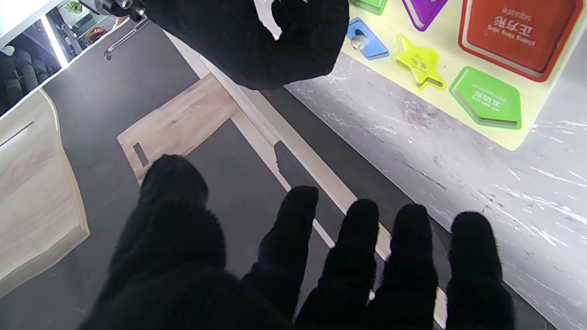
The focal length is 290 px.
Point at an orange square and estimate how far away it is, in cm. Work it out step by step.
Position in the image: (520, 12)
Opposite edges: (463, 10), (567, 40)
Apparent size = √((567 - 463)² + (40 - 10)²) = 108 px
Physical size ≈ 4.8 cm
Depth = focal length × physical size / apparent size = 290 × 4.8 / 108 = 12.9 cm
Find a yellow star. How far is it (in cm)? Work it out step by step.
Position in the image: (417, 59)
Opposite edges: (397, 36), (444, 90)
Apparent size = √((444 - 397)² + (90 - 36)²) = 72 px
Physical size ≈ 5.2 cm
Depth = focal length × physical size / apparent size = 290 × 5.2 / 72 = 20.9 cm
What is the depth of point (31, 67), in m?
2.820
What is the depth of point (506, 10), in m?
0.131
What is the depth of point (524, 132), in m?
0.176
